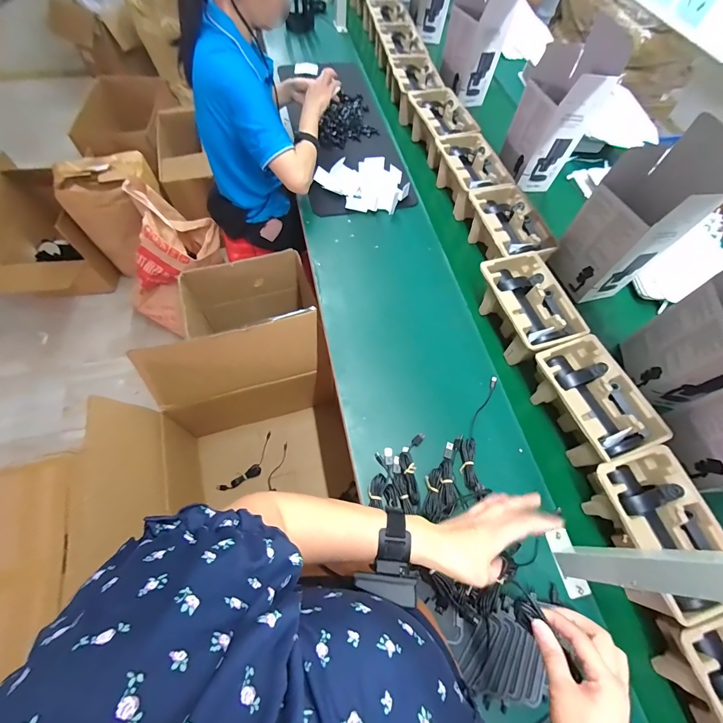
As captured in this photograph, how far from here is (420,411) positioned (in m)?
0.716

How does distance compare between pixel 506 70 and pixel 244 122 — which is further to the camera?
pixel 506 70

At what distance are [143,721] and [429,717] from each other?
16.2cm

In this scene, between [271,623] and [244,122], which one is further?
[244,122]

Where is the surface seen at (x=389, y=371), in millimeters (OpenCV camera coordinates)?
(63, 23, 764)

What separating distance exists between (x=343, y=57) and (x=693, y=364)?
155.4 cm

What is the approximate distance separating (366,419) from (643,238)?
663mm

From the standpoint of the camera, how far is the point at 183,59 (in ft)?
2.673

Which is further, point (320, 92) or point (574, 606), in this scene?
point (320, 92)

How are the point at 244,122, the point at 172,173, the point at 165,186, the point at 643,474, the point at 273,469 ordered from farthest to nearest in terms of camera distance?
the point at 172,173, the point at 165,186, the point at 273,469, the point at 244,122, the point at 643,474

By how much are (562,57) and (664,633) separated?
1.271 m

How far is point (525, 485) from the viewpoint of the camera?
2.094 ft

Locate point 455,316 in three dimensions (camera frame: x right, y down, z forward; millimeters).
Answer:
(226, -108, 835)

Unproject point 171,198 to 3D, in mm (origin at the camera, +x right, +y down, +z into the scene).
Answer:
(-764, -656, 1395)

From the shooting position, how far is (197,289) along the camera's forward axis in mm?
1029

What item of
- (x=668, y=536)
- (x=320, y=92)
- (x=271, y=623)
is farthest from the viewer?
(x=320, y=92)

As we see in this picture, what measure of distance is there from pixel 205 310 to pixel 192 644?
1.063m

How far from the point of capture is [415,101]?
1028 millimetres

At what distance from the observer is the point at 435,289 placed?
2.855 feet

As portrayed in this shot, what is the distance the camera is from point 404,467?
0.637 metres

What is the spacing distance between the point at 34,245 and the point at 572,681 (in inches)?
86.69

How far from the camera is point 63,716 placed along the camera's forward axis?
13.2 centimetres

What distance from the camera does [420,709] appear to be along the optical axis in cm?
20.9
